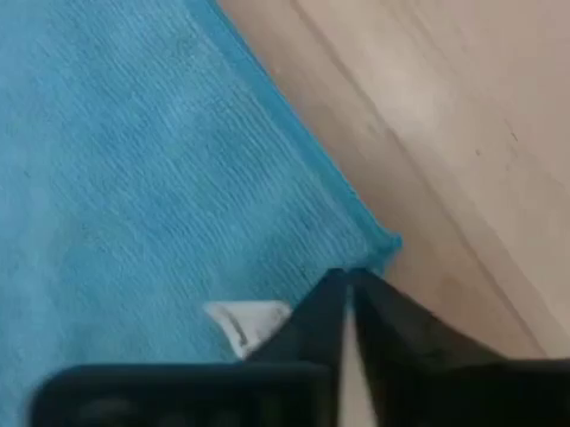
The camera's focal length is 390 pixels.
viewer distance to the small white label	12 cm
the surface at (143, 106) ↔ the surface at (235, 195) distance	4 cm
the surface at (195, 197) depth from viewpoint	13 cm
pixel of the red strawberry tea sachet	No red strawberry tea sachet in this image
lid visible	0
